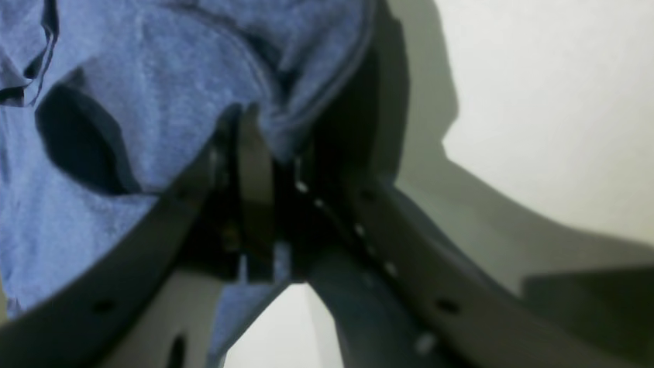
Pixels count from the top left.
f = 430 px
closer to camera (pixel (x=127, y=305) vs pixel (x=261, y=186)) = pixel (x=127, y=305)
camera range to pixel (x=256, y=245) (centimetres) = 10
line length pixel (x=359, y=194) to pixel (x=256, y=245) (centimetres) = 3
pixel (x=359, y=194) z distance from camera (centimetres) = 9
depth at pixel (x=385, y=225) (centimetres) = 8
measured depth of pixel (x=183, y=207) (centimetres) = 8
